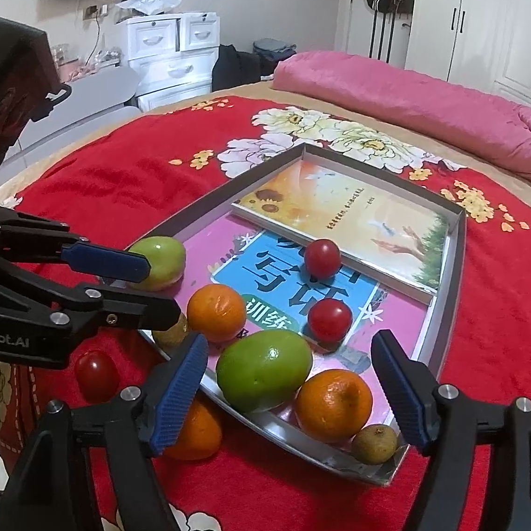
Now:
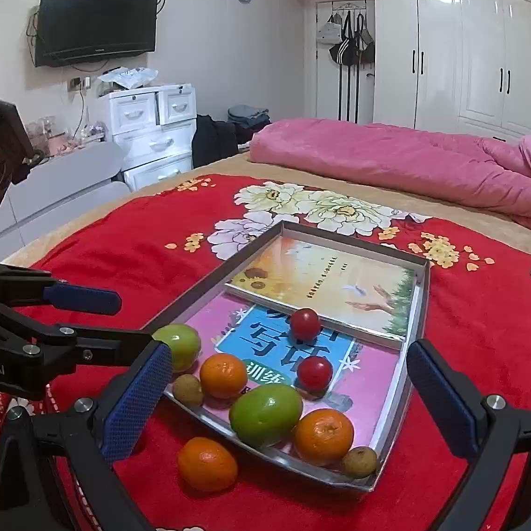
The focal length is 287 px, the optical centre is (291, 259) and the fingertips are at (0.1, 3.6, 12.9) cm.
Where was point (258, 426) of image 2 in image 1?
[252, 387]
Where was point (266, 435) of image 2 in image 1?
[261, 398]
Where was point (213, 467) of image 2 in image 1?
[191, 433]
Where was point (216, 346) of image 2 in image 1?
[212, 275]
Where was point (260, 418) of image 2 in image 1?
[256, 376]
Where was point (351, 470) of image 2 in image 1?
[363, 454]
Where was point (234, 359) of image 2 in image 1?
[232, 293]
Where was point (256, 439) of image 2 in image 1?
[248, 401]
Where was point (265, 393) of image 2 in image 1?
[266, 341]
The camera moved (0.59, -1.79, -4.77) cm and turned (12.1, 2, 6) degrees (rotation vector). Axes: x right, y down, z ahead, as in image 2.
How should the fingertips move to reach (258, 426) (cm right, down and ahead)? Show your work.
In image 1: (252, 387)
Lens distortion: too large to triangulate
Depth by eye ≈ 15.6 cm
Right of the camera ≈ -2.1 cm
Down from the camera ≈ 10.4 cm
From the fingertips = (right, down, depth) − fingertips = (-2.1, 10.4, 15.6) − (0.1, 3.6, 12.9) = (-2.2, 6.8, 2.7) cm
Between the fingers? no
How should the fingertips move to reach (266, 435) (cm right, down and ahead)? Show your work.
In image 1: (261, 398)
Lens distortion: too large to triangulate
Depth by eye ≈ 15.7 cm
Right of the camera ≈ -1.6 cm
Down from the camera ≈ 11.2 cm
From the fingertips = (right, down, depth) − fingertips = (-1.6, 11.2, 15.7) − (0.1, 3.6, 12.9) = (-1.7, 7.6, 2.8) cm
Between the fingers? no
